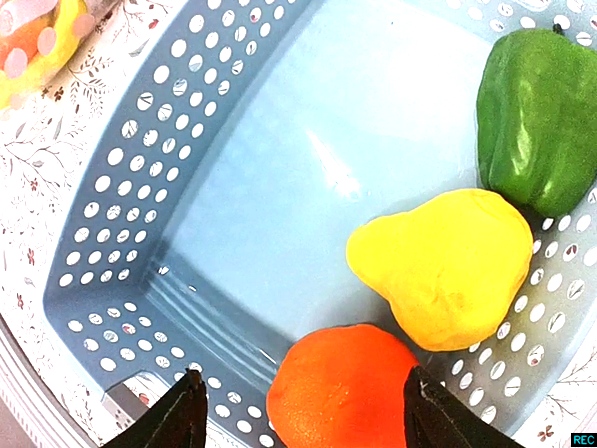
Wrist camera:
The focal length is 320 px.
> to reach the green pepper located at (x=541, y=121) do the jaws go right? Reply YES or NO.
YES
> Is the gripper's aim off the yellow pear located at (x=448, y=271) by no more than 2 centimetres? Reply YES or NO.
NO
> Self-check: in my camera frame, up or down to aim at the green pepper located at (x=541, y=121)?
up
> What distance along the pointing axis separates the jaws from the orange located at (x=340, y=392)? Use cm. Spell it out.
one centimetre
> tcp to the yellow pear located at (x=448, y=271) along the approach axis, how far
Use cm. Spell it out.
three centimetres
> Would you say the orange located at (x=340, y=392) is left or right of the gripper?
right
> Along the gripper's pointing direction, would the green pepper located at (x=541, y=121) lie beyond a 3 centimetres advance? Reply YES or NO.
YES
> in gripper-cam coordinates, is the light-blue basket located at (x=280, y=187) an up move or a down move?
up
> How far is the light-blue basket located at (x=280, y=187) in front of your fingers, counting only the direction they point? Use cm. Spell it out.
eleven centimetres
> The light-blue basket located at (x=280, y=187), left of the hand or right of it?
left
